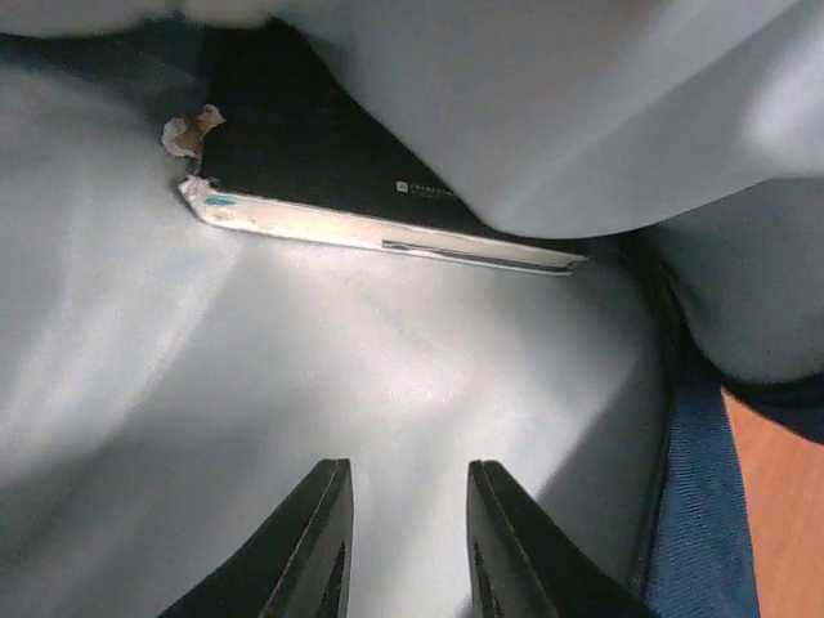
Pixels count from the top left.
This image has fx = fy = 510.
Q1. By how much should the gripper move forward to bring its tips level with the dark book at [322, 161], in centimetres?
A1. Around 9.9 cm.

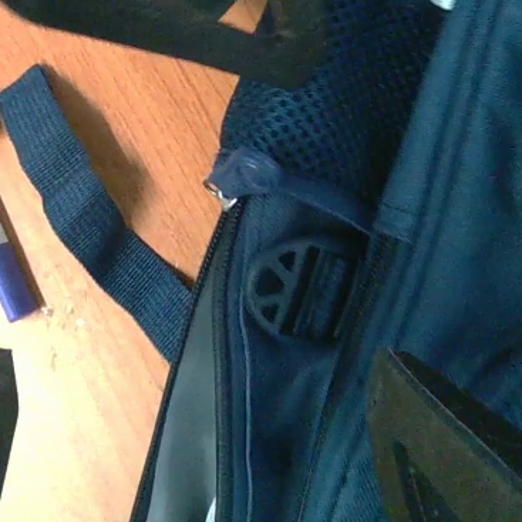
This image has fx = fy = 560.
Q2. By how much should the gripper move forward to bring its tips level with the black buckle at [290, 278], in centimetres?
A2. Around 5.0 cm.

